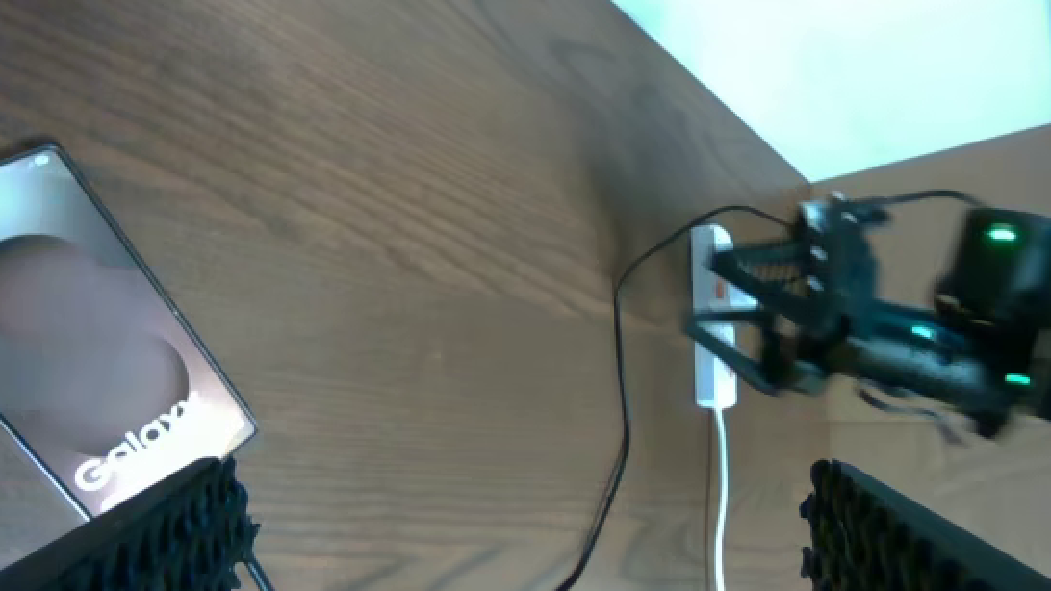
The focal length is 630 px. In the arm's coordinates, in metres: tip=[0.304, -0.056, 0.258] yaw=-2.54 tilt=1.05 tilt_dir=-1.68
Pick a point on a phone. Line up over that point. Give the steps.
Phone: at (56, 328)
Spot straight below the gripper: (66, 455)
Offset right in the image ~ -0.013 m
Offset up in the image ~ 0.051 m
Image right, in the arm's axes = (cos(yaw), sin(yaw)) = (cos(-2.54), sin(-2.54)) = (-0.824, -0.566)
Image up, in the arm's axes = (-sin(yaw), cos(yaw)) = (0.566, -0.824)
Move = offset right * image right + offset up * image up = -0.013 * (-0.824, -0.566) + 0.051 * (0.566, -0.824) = (0.040, -0.035) m
Target = tip + move = (0.304, -0.056) + (0.040, -0.035) = (0.344, -0.091) m
Length of the move = sqrt(0.040**2 + (-0.035)**2) = 0.053 m
Already lined up (within 0.02 m)? 0.053 >= 0.02, so no
